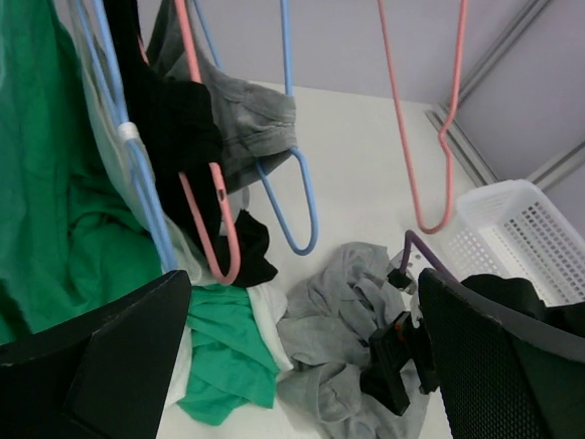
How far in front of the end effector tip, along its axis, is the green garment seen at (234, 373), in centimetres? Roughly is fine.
~7cm
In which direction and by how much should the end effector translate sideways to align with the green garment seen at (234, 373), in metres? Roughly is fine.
left 0.07m
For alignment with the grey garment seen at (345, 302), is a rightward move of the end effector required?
yes
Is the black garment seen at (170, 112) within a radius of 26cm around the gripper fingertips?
yes
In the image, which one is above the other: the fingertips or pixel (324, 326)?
the fingertips
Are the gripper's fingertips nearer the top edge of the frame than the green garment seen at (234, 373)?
yes
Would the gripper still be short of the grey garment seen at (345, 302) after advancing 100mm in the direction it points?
yes
